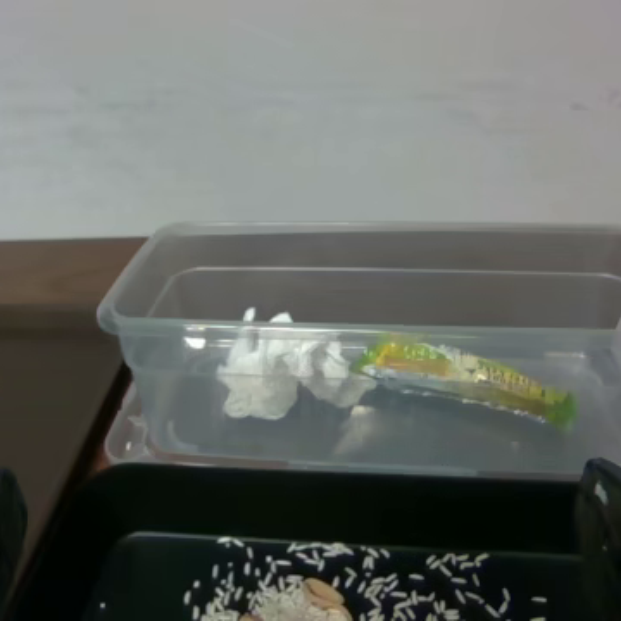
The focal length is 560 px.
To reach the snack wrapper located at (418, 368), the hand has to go right.
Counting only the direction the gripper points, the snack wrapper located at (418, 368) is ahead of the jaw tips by 173 mm.
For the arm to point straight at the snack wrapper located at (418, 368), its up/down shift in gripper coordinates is 74 mm down.
